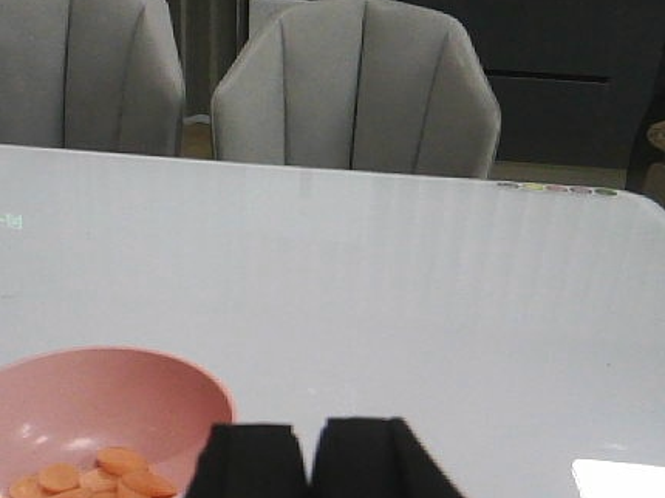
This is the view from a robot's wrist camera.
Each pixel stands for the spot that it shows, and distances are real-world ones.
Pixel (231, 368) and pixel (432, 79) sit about 0.92 meters from each other.
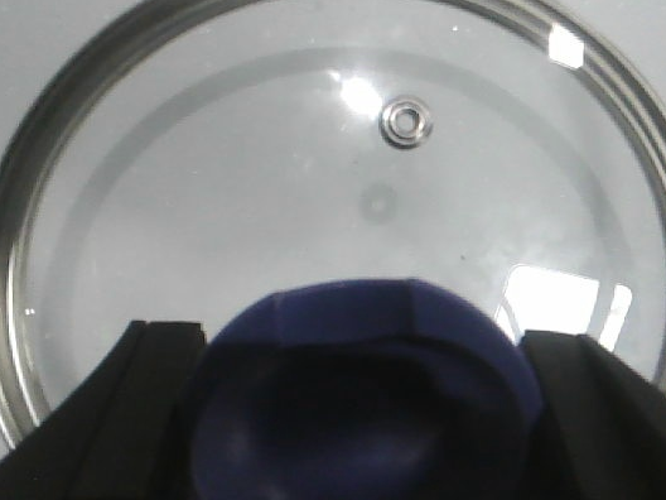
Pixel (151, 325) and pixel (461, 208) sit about 0.10 meters from each other.
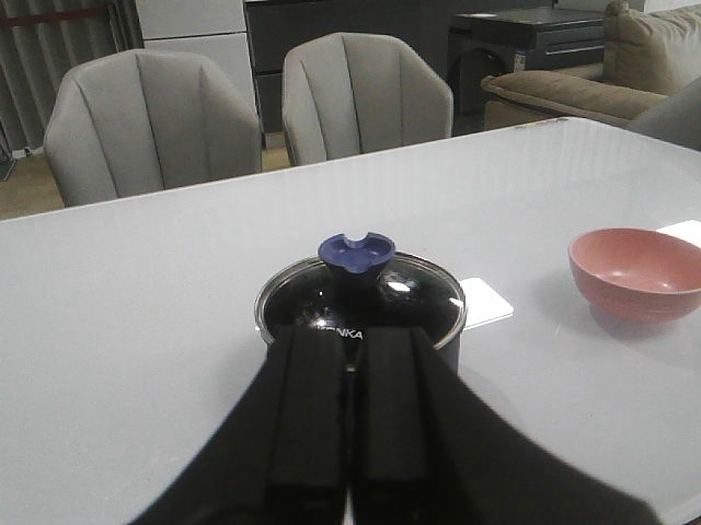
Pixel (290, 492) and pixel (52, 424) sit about 0.47 meters from each other.
